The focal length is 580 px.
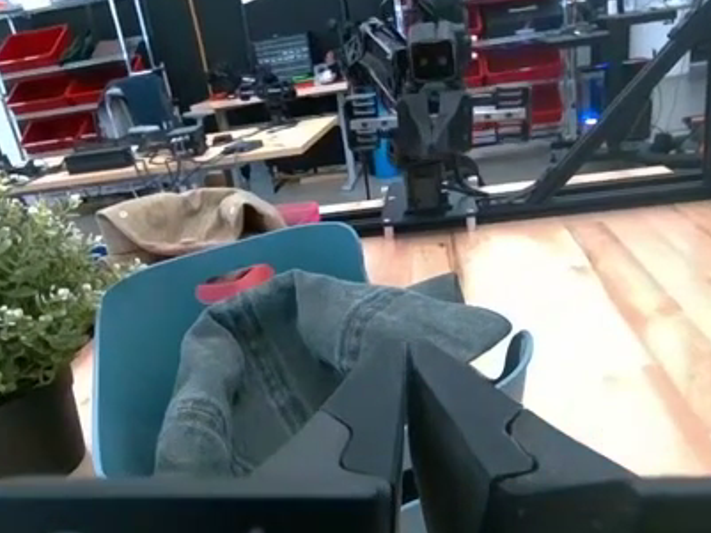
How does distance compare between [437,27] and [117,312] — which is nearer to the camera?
[117,312]

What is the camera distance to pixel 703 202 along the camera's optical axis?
727 mm

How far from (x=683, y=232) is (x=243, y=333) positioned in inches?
21.80

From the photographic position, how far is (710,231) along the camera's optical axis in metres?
0.637

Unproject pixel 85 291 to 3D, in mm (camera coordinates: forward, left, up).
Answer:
(356, 168, -16)

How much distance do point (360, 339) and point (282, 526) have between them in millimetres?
229

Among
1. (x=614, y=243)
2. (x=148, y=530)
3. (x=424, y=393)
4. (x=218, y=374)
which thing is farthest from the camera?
(x=614, y=243)

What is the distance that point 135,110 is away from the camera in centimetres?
440.4

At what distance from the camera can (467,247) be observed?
70.5 centimetres

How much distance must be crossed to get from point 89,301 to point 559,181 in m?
0.601

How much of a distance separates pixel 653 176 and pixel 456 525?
0.833 meters

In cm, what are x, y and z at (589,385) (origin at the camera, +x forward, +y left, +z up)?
(41.2, -16.8, -8.6)

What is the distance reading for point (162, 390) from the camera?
377 millimetres

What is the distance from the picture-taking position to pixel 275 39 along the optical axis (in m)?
4.790

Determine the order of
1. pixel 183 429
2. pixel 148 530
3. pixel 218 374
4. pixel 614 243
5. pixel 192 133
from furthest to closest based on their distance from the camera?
pixel 192 133, pixel 614 243, pixel 218 374, pixel 183 429, pixel 148 530

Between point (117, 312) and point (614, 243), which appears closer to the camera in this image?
point (117, 312)

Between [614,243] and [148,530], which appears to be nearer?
[148,530]

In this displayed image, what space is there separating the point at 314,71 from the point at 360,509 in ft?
16.845

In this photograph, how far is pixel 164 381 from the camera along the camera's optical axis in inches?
15.05

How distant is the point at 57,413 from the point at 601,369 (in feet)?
1.276

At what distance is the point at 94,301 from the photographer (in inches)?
14.09

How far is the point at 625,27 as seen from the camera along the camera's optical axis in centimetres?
409.7

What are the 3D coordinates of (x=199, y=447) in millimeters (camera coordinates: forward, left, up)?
(239, 65, -76)
